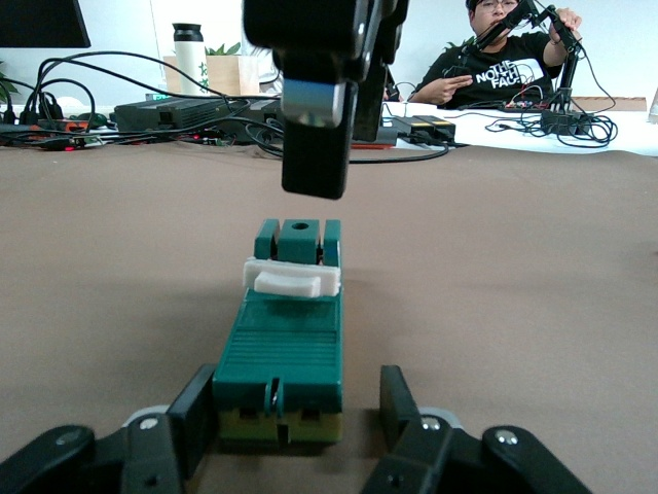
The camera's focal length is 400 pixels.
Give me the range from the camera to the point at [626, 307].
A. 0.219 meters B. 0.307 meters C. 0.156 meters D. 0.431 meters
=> A.
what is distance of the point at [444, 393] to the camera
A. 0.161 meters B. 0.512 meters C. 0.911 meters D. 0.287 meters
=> A.
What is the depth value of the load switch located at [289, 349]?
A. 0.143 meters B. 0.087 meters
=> A.
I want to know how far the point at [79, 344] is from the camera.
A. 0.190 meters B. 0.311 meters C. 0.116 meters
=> A.
